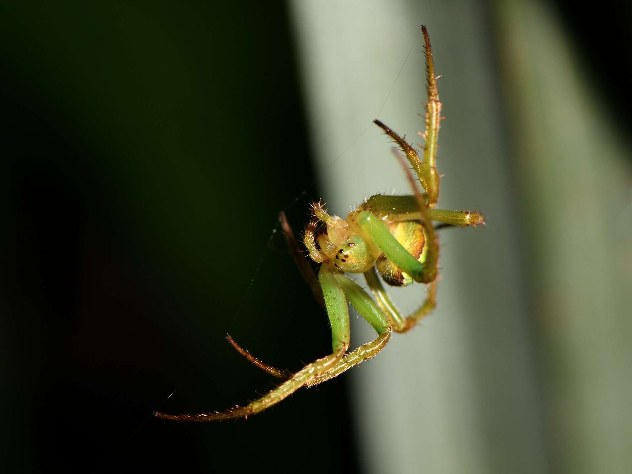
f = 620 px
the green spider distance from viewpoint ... 2.2 cm
